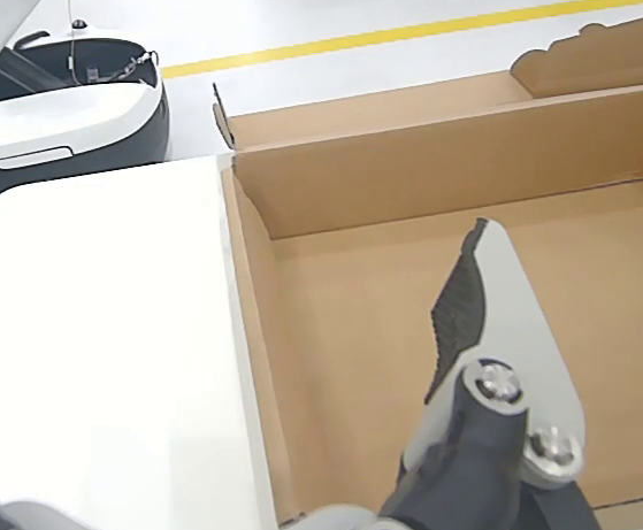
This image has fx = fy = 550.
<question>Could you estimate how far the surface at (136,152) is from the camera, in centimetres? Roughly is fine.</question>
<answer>132 centimetres</answer>
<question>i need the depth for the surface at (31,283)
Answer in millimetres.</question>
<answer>358 millimetres</answer>
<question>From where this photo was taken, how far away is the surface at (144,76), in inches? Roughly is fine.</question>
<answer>56 inches</answer>
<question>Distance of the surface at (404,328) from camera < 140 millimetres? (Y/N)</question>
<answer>N</answer>
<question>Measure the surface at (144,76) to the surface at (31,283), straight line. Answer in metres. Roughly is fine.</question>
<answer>1.23 metres</answer>
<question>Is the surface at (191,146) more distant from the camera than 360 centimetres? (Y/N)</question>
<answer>N</answer>
